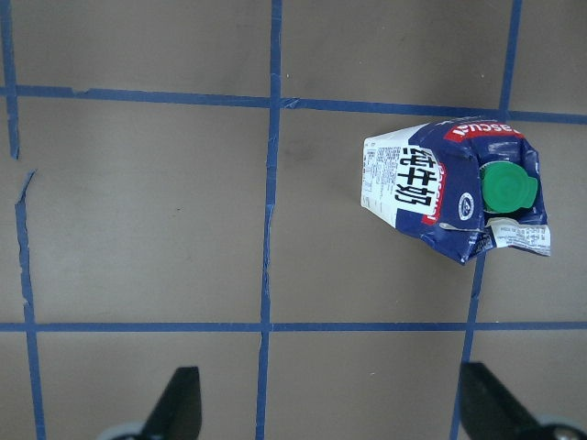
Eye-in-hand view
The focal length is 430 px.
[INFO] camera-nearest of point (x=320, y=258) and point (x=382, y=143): point (x=382, y=143)
